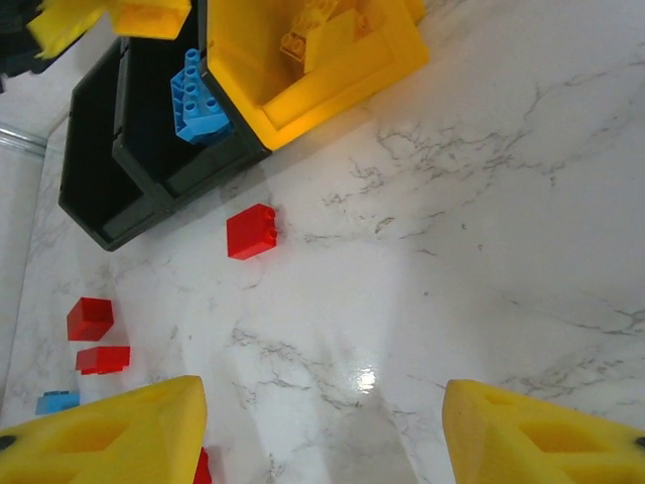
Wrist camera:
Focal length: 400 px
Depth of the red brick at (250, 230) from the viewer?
Around 12 inches.
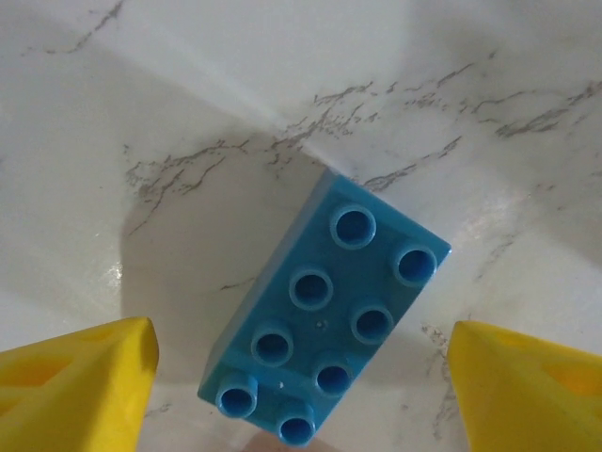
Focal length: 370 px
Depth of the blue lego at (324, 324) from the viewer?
Around 3 inches.
